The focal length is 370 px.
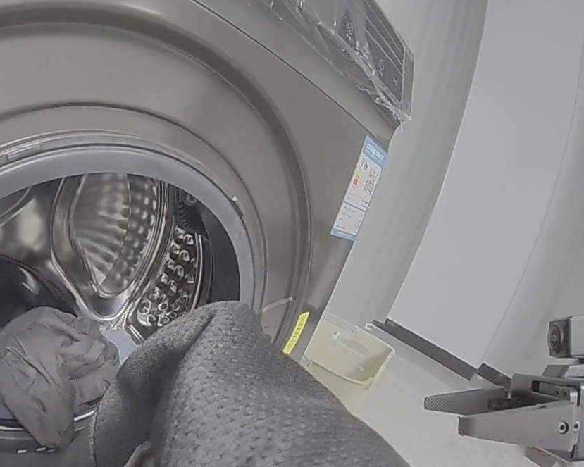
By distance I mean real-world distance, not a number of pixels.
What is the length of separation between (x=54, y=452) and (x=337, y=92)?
429 millimetres

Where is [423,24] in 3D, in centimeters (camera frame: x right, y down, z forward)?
(66.3, -96.2, 162.6)

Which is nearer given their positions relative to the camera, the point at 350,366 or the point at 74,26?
the point at 74,26

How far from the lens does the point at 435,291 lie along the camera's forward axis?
2464 mm

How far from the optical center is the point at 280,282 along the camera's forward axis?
0.371 metres

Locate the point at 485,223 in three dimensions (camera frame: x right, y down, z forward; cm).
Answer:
(125.3, -7.0, 234.4)

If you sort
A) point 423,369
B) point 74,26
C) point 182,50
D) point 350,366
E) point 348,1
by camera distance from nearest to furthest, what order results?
1. point 74,26
2. point 182,50
3. point 348,1
4. point 350,366
5. point 423,369

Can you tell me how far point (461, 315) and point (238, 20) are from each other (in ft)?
8.304

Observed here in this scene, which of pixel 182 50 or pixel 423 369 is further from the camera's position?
pixel 423 369

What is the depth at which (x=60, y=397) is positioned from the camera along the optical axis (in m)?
0.279

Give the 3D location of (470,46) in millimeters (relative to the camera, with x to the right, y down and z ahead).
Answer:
(1213, -1180, 2239)

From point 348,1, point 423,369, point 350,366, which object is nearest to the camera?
point 348,1

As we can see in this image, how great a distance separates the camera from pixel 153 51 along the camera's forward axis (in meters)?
0.187

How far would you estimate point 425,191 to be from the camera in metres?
2.265

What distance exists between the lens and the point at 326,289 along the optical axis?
439 millimetres

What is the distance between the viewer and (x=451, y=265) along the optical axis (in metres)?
2.422

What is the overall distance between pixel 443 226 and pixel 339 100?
7.705 feet

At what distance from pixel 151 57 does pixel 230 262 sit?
17.9cm

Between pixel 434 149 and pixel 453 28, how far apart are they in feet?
2.271

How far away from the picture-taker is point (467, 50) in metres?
2.204

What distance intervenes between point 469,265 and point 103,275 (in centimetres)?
236.1

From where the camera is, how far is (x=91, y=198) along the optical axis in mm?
462

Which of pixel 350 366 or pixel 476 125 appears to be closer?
pixel 350 366
